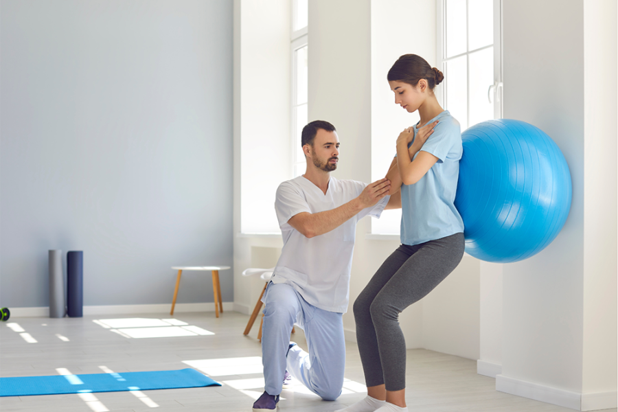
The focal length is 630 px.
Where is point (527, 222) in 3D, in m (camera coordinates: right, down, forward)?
(0.78, 0.06, 2.27)

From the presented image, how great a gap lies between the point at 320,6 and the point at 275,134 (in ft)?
6.18

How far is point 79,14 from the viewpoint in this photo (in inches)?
240

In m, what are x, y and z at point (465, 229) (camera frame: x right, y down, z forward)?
(0.58, 0.09, 2.34)

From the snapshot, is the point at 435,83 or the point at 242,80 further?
the point at 242,80

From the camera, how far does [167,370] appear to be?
11.0ft

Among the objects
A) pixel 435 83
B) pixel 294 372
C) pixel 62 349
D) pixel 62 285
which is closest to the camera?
pixel 435 83

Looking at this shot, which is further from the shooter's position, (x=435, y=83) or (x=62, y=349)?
(x=62, y=349)

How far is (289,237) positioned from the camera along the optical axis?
2729 millimetres

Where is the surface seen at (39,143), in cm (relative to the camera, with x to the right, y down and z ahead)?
(-252, -58, 590)

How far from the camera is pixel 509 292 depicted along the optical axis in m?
2.81

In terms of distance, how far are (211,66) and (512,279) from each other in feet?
15.2

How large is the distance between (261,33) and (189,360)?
4011 mm

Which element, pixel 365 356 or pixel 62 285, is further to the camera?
pixel 62 285

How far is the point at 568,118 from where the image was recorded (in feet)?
8.39

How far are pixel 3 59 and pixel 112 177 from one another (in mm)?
1447

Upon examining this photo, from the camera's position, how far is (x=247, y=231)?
6473 mm

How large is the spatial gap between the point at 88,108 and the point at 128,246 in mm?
1392

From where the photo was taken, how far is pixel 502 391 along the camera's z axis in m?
2.84

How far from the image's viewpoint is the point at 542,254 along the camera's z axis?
105 inches

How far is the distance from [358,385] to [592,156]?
147cm

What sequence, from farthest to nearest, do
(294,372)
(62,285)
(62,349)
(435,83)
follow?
(62,285), (62,349), (294,372), (435,83)

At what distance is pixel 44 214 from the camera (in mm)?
5910
